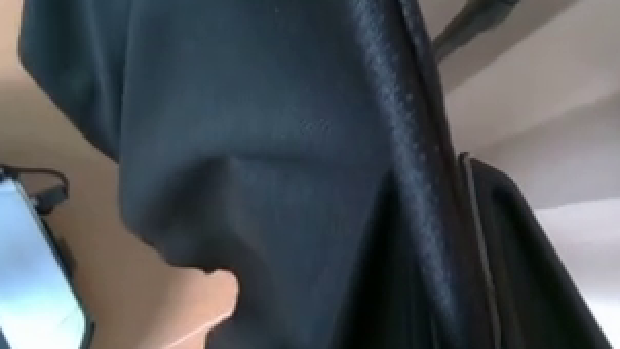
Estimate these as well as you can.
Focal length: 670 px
Compute the depth of the surface at (11,315) in camera coordinates.
0.922 m
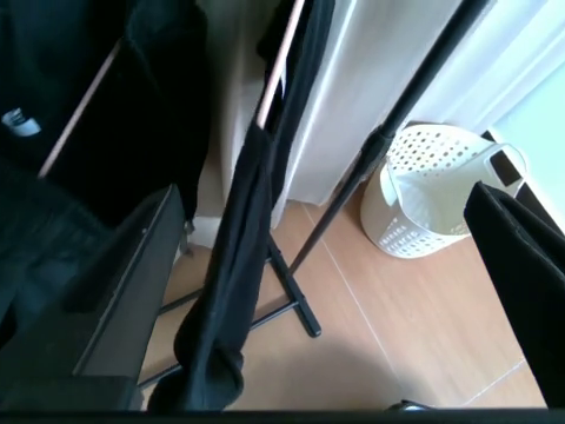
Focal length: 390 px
Compute the depth of the surface at (300,207) in camera coordinates.
1.347 m
